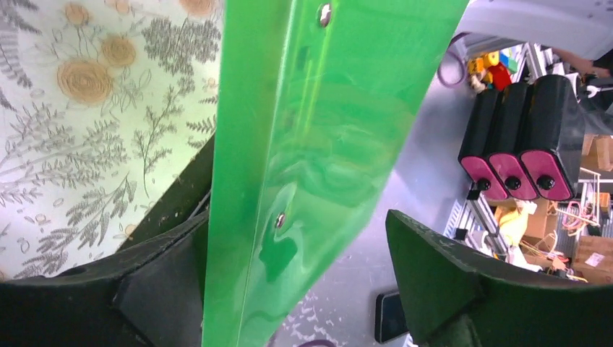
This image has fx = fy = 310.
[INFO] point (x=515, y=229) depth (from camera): 111.6 inches
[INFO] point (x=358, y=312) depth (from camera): 19.3 inches
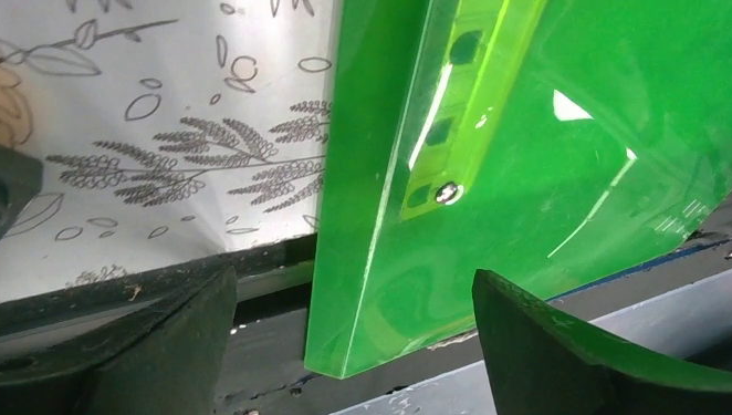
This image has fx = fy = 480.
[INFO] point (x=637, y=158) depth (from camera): 7.9 inches
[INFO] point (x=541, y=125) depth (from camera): 6.2 inches
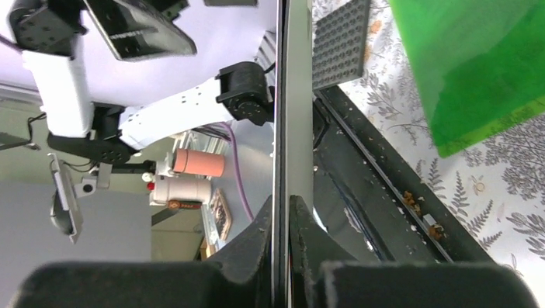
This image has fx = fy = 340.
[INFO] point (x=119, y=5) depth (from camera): 11.3 inches
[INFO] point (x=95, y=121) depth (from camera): 23.8 inches
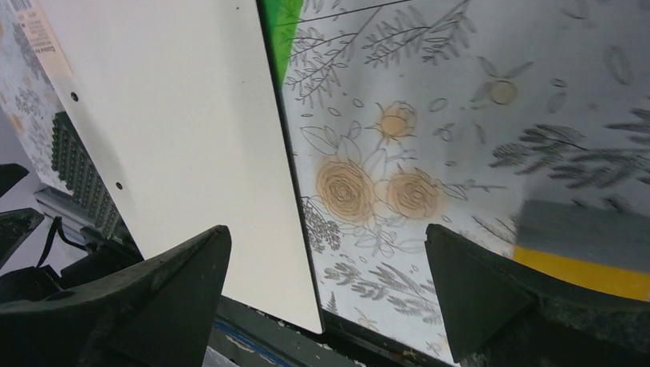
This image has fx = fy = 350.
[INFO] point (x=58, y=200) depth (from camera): 22.9 inches
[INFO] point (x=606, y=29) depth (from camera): 4.2 inches
